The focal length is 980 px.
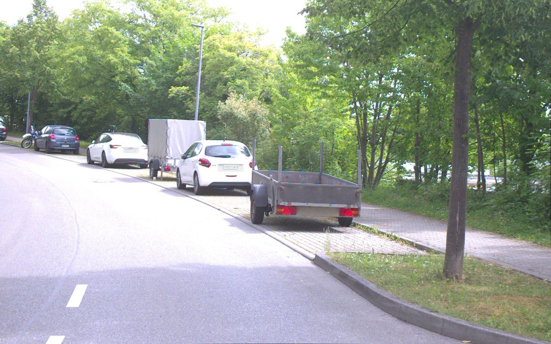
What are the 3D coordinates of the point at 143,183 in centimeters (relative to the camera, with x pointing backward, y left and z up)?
(-3105, 412, -48)

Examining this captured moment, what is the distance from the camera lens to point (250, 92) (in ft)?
137

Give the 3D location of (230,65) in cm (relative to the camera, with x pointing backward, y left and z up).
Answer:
(-4305, 191, 450)

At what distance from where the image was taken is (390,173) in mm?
29908

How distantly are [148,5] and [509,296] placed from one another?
45157 mm

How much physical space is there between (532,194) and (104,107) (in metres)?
49.3

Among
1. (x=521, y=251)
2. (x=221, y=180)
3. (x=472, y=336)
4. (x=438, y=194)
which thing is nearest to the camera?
(x=472, y=336)

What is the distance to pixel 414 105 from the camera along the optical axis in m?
26.2

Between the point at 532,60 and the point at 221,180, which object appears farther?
the point at 221,180

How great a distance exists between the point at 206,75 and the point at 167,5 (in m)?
12.9

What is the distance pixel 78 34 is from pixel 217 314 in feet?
171

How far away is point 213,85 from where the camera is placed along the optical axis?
44900 millimetres

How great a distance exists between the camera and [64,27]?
59101mm

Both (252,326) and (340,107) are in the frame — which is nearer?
(252,326)

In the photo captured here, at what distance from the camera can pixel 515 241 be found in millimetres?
15873

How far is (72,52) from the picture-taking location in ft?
177

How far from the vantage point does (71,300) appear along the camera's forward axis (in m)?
9.72

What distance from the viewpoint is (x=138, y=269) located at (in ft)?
40.0

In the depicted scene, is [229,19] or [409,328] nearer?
[409,328]

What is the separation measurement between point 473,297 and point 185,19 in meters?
44.0

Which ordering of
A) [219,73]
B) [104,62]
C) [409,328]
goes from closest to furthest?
[409,328] < [219,73] < [104,62]

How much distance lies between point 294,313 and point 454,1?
3.94 meters

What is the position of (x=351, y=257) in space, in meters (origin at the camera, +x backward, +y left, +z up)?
(-12.45, -0.99, -1.12)
